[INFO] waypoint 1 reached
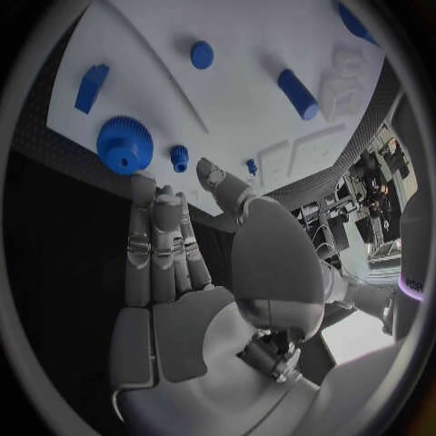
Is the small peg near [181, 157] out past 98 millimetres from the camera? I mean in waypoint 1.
Yes.
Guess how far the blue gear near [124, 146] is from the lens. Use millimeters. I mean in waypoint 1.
From the lens, the blue gear near [124, 146] is about 85 millimetres away.
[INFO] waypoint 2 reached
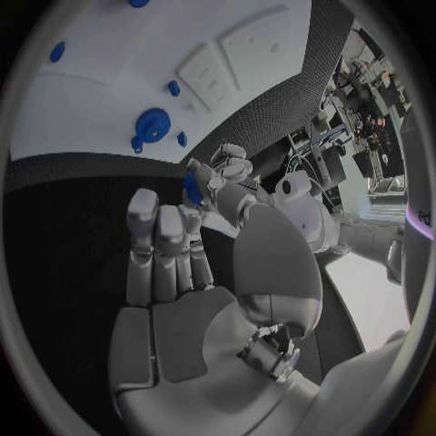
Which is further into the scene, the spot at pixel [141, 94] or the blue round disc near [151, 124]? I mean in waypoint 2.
Between the spot at pixel [141, 94] and the blue round disc near [151, 124], the greater distance from the camera belongs to the blue round disc near [151, 124].
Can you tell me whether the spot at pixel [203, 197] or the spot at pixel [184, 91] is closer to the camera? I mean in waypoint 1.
Between the spot at pixel [184, 91] and the spot at pixel [203, 197], the nearer to the camera turns out to be the spot at pixel [184, 91].
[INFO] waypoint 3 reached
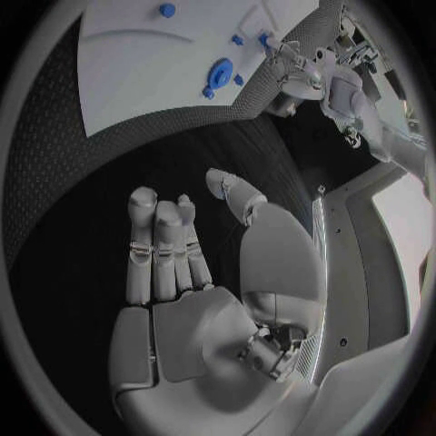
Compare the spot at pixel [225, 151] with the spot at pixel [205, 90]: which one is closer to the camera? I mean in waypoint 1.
The spot at pixel [225, 151] and the spot at pixel [205, 90] differ in depth, and the closer of them is the spot at pixel [205, 90].
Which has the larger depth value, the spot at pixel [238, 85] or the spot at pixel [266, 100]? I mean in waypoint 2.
Ranking the spot at pixel [238, 85] and the spot at pixel [266, 100] by depth, the farther comes out as the spot at pixel [266, 100].
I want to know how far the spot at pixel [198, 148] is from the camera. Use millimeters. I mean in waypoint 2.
Measured from the camera, the spot at pixel [198, 148] is 341 millimetres away.
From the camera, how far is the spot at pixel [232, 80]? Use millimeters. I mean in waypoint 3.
The z-distance from the camera to the spot at pixel [232, 80] is 236 millimetres.
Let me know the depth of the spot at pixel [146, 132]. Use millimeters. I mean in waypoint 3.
Seen from the camera, the spot at pixel [146, 132] lies at a depth of 197 millimetres.
